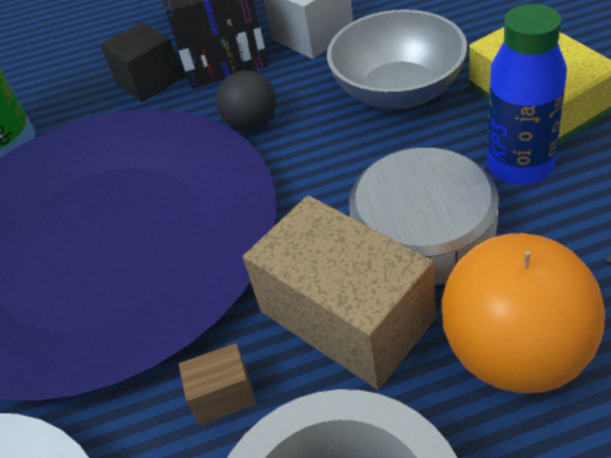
The surface at <232, 350> vs the surface at <585, 103>: is the first one nearer the camera?
A) Yes
B) No
Answer: A)
How far back from the lens is the bottle located at <526, 96>?
A) 0.855 m
B) 0.181 m
C) 0.393 m
Answer: C)
Is it the surface at <546, 99> or the bowl located at <397, 58> that's farther from the camera?
A) the bowl located at <397, 58>
B) the surface at <546, 99>
Answer: A)
From where the camera is, is the surface at <377, 82> the more distant one compared to the surface at <278, 319>?
A) Yes
B) No
Answer: A)
Roughly how far is the surface at <153, 111> from the block located at <307, 9> in the actual scene?
A) 0.138 m
B) 0.092 m
Answer: A)
